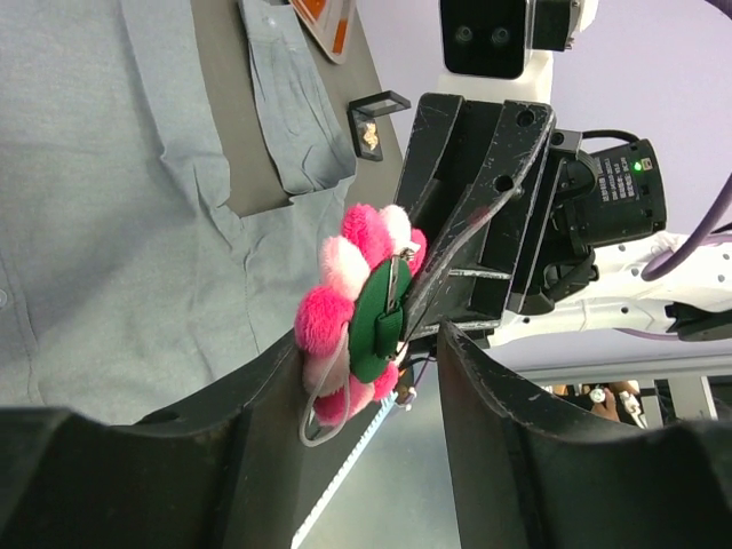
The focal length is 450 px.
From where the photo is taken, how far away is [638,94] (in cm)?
65.1

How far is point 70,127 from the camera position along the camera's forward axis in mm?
298

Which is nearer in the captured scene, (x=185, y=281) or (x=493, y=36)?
(x=493, y=36)

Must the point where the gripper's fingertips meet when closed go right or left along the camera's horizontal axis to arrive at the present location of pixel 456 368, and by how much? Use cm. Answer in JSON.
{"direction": "right", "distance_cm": 2.0}

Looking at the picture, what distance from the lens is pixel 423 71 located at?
76.0cm

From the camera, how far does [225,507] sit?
0.065m

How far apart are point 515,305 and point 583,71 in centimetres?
60.9

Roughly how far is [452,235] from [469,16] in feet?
0.366

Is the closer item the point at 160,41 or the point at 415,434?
the point at 160,41

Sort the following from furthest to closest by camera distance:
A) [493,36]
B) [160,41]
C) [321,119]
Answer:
[321,119], [160,41], [493,36]

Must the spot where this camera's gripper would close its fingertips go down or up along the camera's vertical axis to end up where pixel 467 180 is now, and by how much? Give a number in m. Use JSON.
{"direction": "up", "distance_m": 0.063}

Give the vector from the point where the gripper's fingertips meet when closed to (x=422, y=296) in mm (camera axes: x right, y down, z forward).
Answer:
(17, -12, 5)

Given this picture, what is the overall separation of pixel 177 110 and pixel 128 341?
0.658 feet

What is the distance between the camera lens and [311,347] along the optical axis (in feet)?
0.397

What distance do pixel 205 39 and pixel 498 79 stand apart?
1.083 ft

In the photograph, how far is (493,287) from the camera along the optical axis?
0.208m

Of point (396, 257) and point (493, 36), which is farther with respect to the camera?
point (493, 36)

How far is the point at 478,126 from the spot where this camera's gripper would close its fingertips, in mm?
120

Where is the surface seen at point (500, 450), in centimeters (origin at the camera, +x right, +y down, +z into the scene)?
(2.1, 2.8, 7.2)

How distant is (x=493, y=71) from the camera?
22.1 cm

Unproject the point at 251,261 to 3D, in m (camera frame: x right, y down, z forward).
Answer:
(-0.114, -0.013, 0.422)

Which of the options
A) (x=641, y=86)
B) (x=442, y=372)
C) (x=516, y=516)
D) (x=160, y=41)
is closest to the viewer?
(x=516, y=516)

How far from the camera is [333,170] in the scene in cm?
56.4

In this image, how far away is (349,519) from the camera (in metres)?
0.484

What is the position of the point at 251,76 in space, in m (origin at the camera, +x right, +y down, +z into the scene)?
(-0.130, -0.214, 0.478)

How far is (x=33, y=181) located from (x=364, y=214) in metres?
0.255

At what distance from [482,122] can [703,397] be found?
36.54 inches
